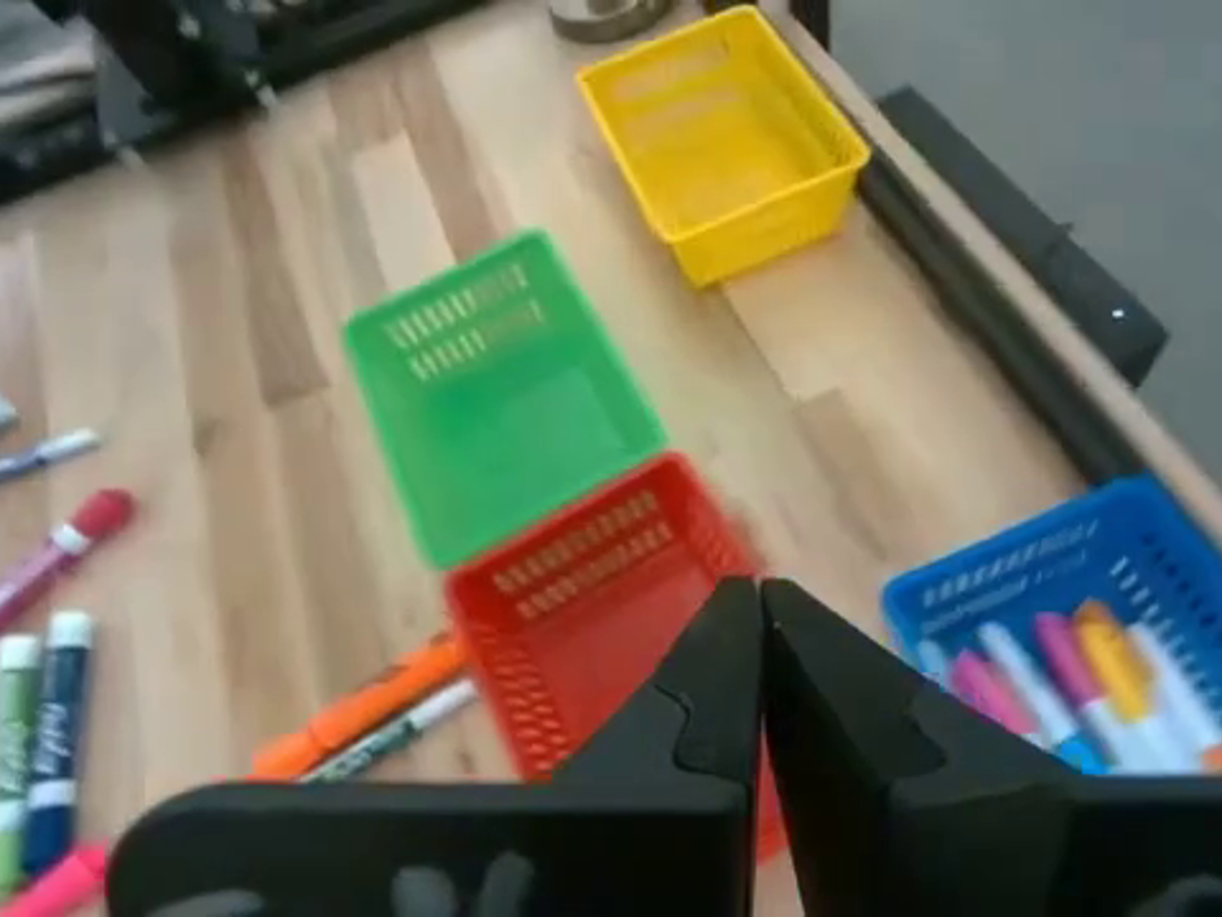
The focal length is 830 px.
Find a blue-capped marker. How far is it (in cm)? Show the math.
Location: (54, 760)
Edge pixels: (45, 871), (69, 612)
Size in pixels = √((69 − 45)² + (871 − 612)²) = 260 px
Actual size ≈ 11.7 cm
Depth = focal length × actual size ÷ size in pixels = 830 × 11.7 ÷ 260 = 37.4 cm
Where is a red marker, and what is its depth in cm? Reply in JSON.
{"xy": [100, 518], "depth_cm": 43.2}
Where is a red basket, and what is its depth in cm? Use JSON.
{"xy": [576, 599], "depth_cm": 37.9}
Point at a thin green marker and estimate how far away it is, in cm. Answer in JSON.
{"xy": [16, 678], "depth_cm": 39.0}
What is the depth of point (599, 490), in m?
0.342
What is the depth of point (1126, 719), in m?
0.307
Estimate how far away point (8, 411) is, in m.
0.487
